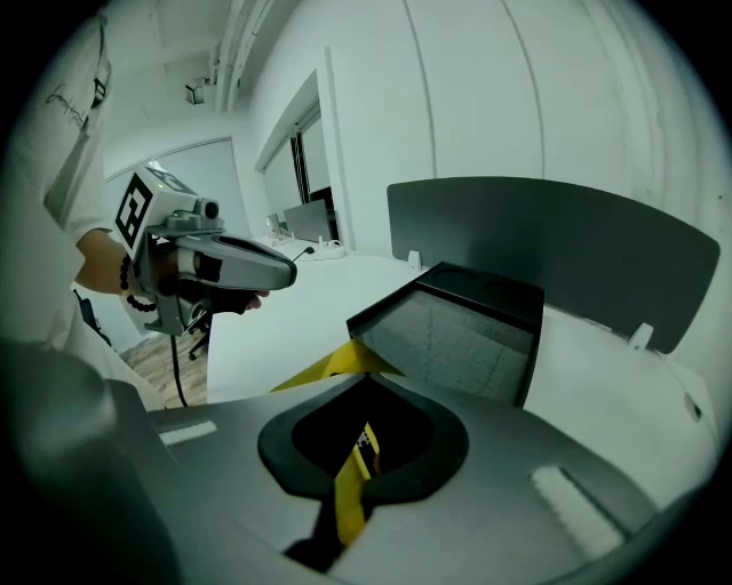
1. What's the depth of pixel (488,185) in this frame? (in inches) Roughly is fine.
~11 in
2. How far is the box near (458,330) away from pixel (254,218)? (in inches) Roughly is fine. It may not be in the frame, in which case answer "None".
~119 in
